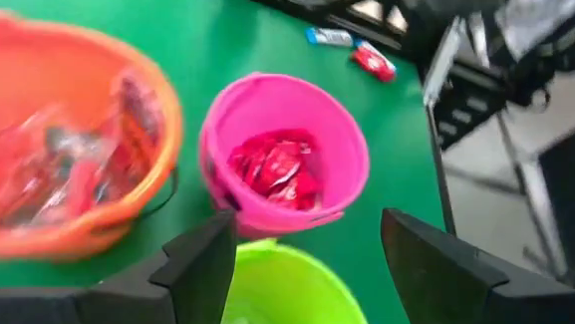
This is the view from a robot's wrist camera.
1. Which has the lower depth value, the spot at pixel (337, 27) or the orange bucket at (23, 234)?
The orange bucket at (23, 234).
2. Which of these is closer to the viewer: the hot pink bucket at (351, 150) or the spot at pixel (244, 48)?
The hot pink bucket at (351, 150) is nearer the lens.
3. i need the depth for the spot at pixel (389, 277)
That's 38.1 centimeters.
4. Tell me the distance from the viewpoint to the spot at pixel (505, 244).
It's about 172.9 centimeters away.
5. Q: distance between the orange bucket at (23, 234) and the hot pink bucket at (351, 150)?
Around 26.0 centimeters, point to point.
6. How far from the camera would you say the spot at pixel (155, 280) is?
Its depth is about 5.9 centimeters.
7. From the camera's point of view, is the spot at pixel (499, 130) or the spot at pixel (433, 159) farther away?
My answer is the spot at pixel (499, 130).
